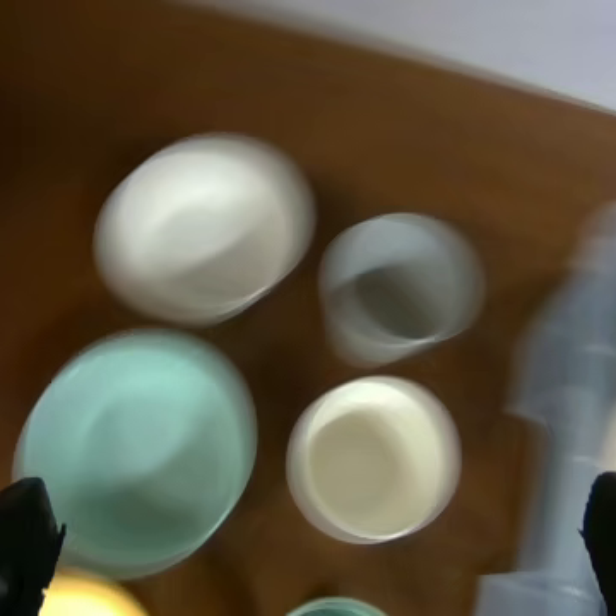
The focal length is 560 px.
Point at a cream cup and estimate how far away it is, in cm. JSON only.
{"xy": [373, 457], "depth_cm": 30.5}
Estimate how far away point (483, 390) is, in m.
0.386
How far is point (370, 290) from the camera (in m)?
0.341
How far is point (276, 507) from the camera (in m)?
0.341
